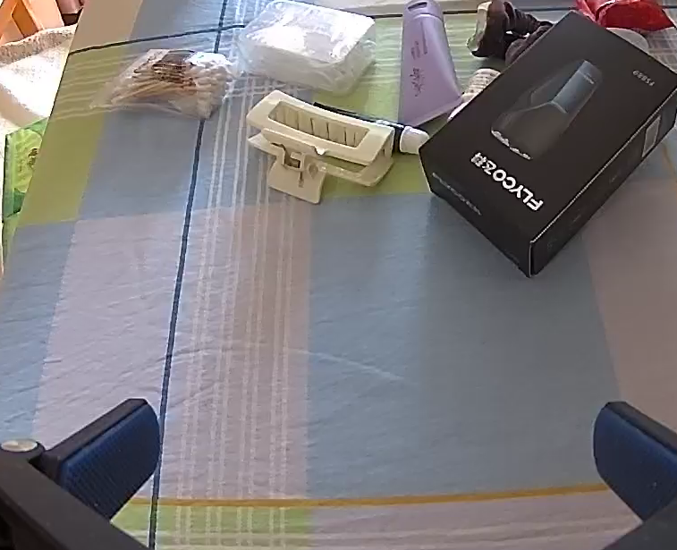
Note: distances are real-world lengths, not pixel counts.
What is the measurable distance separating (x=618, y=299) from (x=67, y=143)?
1.216 feet

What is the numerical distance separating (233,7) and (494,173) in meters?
0.288

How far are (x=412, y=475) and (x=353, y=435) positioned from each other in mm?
34

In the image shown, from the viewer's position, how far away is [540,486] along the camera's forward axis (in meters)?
0.283

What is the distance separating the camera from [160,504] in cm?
29.7

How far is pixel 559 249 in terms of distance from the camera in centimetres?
33.7

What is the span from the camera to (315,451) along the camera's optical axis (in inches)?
12.00

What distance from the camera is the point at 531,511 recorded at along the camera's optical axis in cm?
27.7

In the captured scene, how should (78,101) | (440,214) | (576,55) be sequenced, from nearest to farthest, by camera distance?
(576,55), (440,214), (78,101)

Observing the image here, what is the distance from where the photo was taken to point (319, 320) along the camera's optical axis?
34.3 cm

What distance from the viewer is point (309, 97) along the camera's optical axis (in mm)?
433

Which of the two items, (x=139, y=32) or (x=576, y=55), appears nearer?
(x=576, y=55)

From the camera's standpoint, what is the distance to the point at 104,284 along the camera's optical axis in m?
0.369

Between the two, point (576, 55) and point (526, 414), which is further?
point (576, 55)

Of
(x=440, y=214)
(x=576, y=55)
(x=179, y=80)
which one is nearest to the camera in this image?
(x=576, y=55)

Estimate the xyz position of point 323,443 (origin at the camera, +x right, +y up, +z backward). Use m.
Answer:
(-0.008, -0.079, -0.306)

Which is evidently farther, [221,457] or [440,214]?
[440,214]

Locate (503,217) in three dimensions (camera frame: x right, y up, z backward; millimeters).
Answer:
(79, 27, -312)

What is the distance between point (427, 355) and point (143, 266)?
0.169 meters

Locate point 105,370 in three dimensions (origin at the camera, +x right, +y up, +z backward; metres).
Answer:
(-0.124, -0.051, -0.339)

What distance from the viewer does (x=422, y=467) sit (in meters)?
0.295

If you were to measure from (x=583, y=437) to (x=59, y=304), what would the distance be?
0.292 meters

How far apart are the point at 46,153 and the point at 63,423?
0.207m
